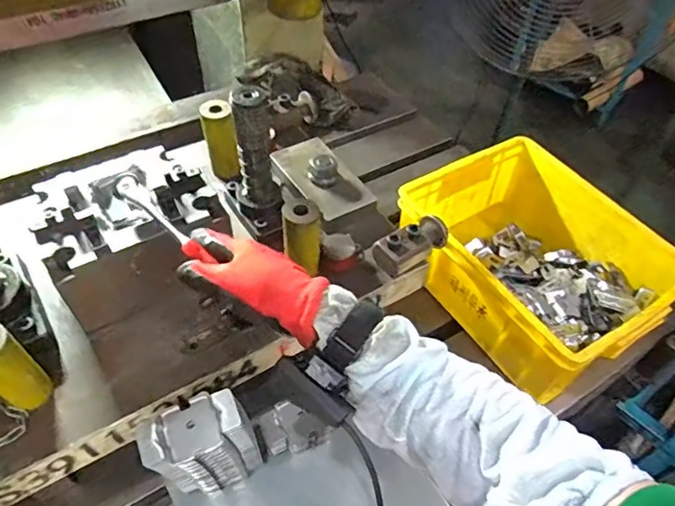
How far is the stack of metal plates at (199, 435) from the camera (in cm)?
52.1
